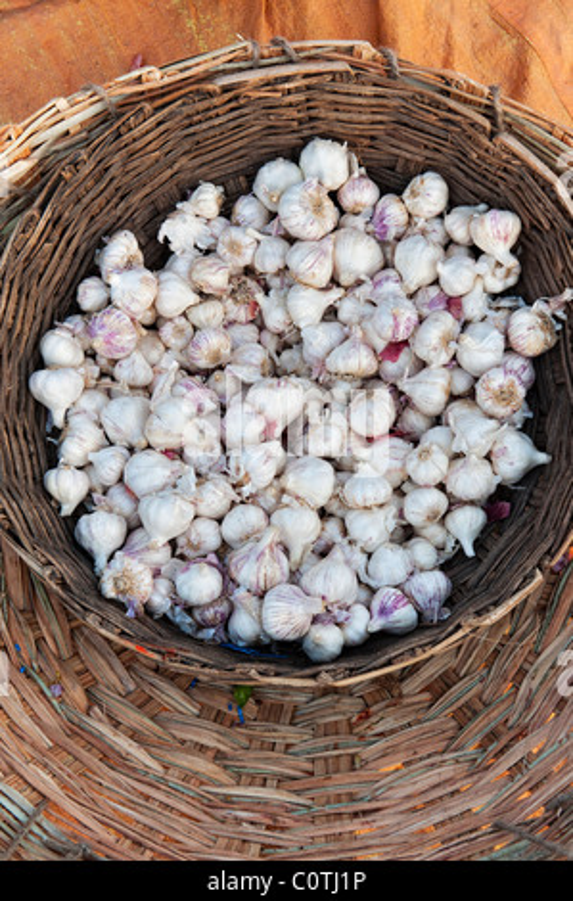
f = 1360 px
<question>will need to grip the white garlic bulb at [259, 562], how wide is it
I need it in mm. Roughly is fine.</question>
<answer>approximately 43 mm</answer>
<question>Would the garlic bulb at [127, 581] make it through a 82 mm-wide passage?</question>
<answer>yes</answer>
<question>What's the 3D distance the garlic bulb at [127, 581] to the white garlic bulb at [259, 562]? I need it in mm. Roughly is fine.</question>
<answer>approximately 98 mm</answer>
